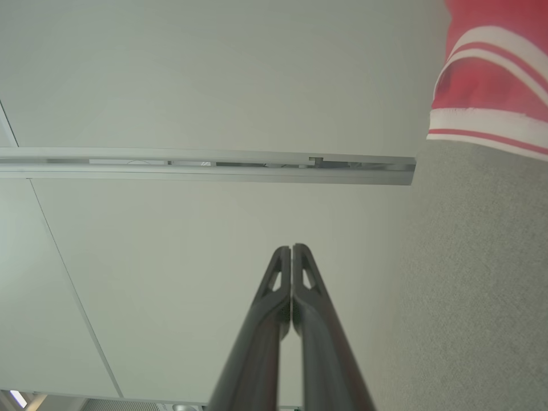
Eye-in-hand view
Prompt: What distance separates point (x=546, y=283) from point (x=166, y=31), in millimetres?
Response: 740

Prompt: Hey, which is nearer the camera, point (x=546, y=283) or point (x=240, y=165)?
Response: point (x=546, y=283)

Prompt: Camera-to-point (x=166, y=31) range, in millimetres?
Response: 628

